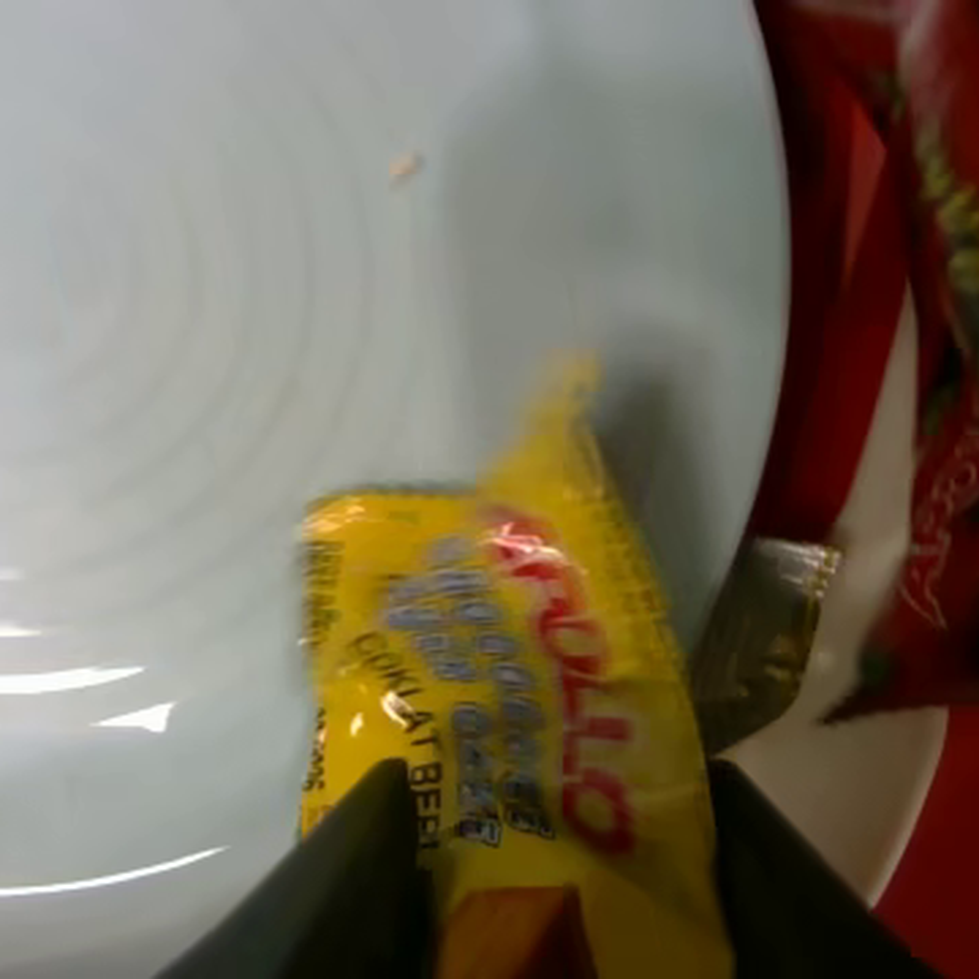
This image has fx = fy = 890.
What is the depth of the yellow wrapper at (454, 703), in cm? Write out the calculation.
Physical span ~ 3.5 cm
Opposite edges: (320, 725), (679, 668)
Span in the image = sqrt((679 - 320)**2 + (725 - 668)**2) = 363 px
Depth = focal length * physical span / span in the image = 890 * 3.5 / 363 = 8.6 cm
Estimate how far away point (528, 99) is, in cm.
11.6
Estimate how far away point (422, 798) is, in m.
0.077
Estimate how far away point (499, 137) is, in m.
0.115
